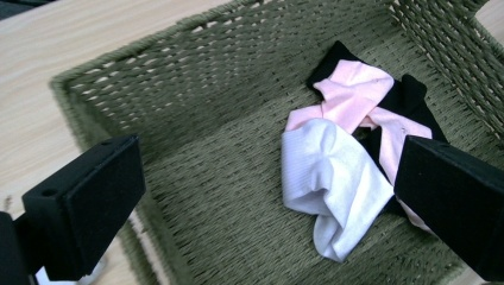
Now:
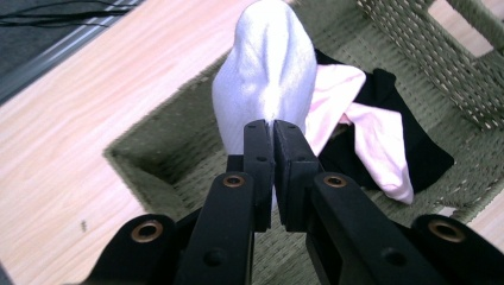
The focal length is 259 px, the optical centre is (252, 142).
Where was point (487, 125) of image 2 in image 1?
out of view
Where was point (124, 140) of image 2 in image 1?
[85, 73]
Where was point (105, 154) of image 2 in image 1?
[51, 84]
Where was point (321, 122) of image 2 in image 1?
[339, 121]
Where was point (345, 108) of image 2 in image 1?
[369, 110]
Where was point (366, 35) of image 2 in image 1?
[395, 42]
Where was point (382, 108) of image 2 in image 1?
[410, 119]
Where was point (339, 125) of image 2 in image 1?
[359, 128]
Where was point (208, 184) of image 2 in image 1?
[186, 175]
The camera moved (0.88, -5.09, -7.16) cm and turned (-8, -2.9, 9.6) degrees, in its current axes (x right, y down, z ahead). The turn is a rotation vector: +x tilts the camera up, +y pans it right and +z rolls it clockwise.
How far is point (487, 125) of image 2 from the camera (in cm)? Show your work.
In image 1: out of view, so can't triangulate
Depth by eye ≈ 33.6 cm
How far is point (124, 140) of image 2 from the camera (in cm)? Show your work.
In image 1: (85, 73)
Lens distortion: small
Corrected for the turn = (85, 73) rotated by (8, 2.9, -9.6) degrees = (85, 64)
Disparity in y = 64 − 140 = -76 px
Pixels from centre = 64 − 142 = -78 px
Depth = (focal length × move down − pixels from centre × move ahead) ÷ disparity = (259 × (-5.09) − (-78) × (-7.16)) ÷ (-76) = (-1318.31 − 558.48) ÷ (-76) = -1876.79 ÷ (-76) = 24.7 cm
